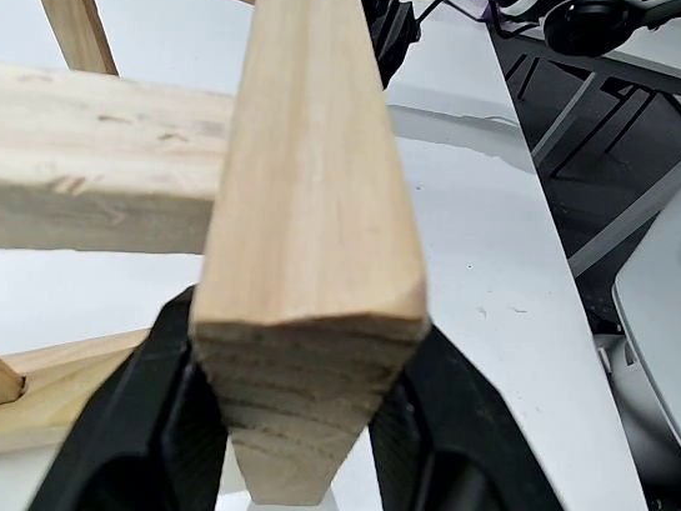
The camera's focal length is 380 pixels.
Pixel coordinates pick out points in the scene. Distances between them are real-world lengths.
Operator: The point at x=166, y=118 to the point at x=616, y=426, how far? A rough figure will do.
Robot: 0.30 m.
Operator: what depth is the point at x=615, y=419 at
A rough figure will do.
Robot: 0.25 m.
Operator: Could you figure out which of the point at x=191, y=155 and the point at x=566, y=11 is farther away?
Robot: The point at x=566, y=11.
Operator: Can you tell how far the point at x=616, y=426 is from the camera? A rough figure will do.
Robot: 0.24 m.
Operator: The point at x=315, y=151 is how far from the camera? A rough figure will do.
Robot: 0.06 m.
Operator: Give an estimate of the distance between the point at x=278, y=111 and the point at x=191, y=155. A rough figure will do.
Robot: 0.02 m.
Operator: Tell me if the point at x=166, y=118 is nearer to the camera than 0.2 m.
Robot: Yes.
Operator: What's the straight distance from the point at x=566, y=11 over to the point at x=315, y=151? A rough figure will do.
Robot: 0.38 m.
